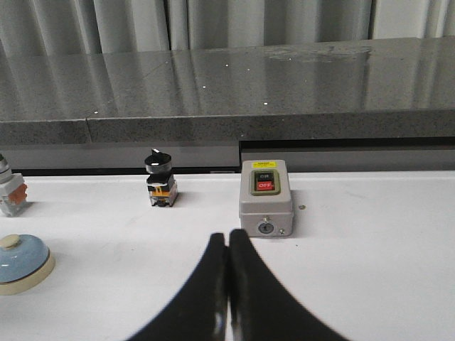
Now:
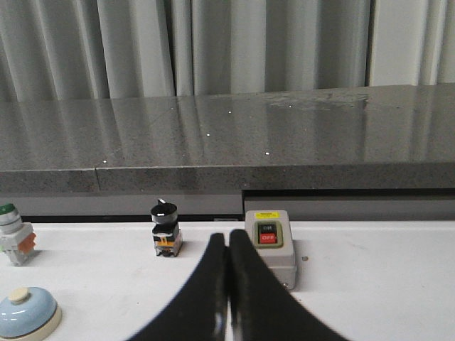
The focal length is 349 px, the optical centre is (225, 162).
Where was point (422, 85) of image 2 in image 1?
[428, 38]
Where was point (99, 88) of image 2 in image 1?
[91, 42]
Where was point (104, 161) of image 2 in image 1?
[96, 112]
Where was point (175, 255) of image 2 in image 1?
[171, 205]
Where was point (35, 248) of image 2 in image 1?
[27, 199]
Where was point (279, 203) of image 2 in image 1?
[277, 154]
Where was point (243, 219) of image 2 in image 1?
[240, 170]
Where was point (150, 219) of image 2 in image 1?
[144, 171]
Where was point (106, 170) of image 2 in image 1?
[97, 121]
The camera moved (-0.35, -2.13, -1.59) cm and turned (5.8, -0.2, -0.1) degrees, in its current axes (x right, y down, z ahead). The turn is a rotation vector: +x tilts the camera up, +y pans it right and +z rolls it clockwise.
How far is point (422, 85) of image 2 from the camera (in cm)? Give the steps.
Same point in image 1: (428, 38)
Lens distortion: small
Without the rotation = (428, 38) rotated by (-5.8, 0.2, 0.1) degrees = (424, 77)
Shift in y = 77 - 85 = -8 px, too small to triangulate
Depth ≈ 103.1 cm
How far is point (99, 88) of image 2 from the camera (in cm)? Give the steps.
Same point in image 1: (91, 42)
Lens distortion: small
Without the rotation = (91, 42) rotated by (-5.8, 0.2, 0.1) degrees = (96, 80)
Shift in y = 80 - 88 = -8 px, too small to triangulate
Depth ≈ 116.9 cm
